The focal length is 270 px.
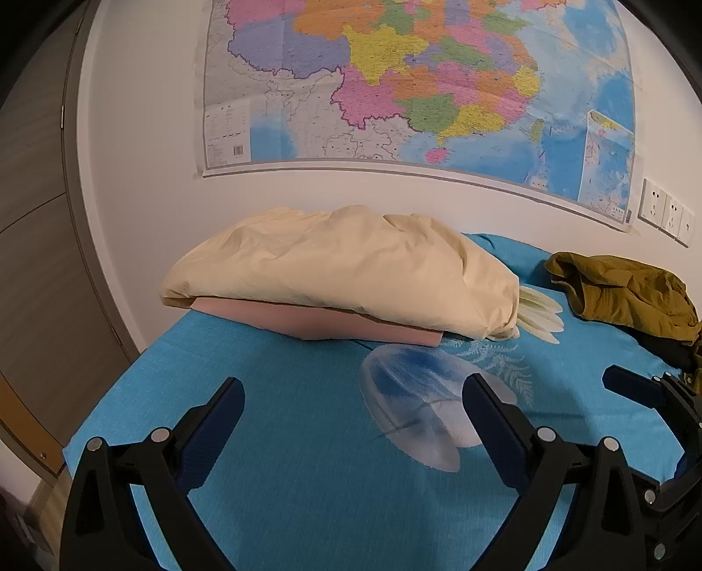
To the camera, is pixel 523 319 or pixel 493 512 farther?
pixel 523 319

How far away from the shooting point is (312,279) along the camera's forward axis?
0.24 metres

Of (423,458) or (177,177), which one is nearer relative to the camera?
(423,458)

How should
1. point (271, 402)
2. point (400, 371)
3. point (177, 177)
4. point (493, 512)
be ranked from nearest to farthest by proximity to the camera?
point (493, 512) < point (271, 402) < point (400, 371) < point (177, 177)

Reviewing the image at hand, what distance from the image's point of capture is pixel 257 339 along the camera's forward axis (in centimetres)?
26.3

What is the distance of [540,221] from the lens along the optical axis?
372 mm

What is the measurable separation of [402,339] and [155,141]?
761mm

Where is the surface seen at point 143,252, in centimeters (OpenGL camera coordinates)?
(-69.7, 16.1, -69.6)

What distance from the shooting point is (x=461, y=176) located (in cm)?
38.3

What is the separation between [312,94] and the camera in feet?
1.21

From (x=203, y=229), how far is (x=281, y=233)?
0.38 metres

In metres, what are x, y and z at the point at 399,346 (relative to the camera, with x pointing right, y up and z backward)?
(0.047, -0.046, -0.264)

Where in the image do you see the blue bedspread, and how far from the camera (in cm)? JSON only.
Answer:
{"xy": [285, 395], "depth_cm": 20.8}

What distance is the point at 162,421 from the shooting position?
0.549 feet

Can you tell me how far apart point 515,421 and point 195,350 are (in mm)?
274

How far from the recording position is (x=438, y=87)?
0.31m

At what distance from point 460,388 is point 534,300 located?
23.0cm

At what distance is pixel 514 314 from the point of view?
240 mm
